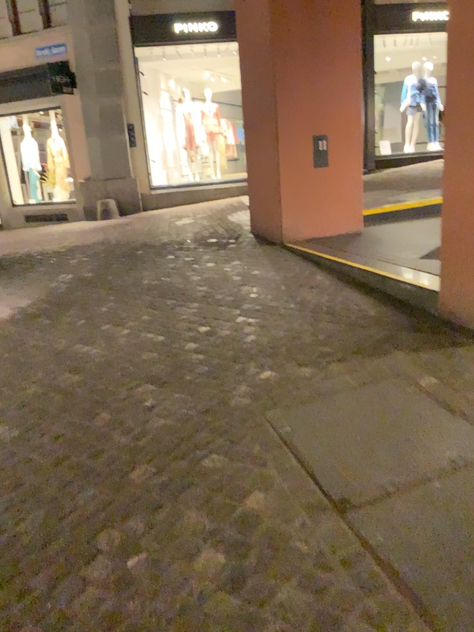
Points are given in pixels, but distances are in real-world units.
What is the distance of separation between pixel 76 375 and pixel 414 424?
1.96 metres

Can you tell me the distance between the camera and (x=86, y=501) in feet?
6.72

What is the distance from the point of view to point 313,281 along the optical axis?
4176 millimetres

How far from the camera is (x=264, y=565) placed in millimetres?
1627

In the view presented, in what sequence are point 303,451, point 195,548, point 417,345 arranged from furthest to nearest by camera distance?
1. point 417,345
2. point 303,451
3. point 195,548

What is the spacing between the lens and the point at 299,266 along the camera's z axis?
183 inches

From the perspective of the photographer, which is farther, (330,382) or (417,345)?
(417,345)

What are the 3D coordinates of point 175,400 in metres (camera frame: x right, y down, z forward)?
(-0.31, 0.47, 2.70)

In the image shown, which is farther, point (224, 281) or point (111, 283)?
point (111, 283)

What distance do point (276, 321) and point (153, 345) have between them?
2.71 feet

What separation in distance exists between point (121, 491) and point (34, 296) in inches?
128

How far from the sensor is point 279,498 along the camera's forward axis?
6.24 ft

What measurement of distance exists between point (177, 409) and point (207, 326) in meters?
1.05

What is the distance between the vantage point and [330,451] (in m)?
2.11

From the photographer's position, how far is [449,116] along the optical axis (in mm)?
2822

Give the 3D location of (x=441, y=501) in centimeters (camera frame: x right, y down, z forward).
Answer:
(69, 65, 177)

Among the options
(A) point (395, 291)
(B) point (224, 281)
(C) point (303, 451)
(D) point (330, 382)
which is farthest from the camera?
(B) point (224, 281)

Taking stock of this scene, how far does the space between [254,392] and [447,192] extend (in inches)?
60.9

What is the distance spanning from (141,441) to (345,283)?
2.22 m

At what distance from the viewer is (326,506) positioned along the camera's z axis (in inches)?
72.0

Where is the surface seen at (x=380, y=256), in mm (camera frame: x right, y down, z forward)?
(1199, -435, 4375)

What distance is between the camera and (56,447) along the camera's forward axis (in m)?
2.45

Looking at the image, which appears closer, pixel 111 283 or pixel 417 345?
pixel 417 345
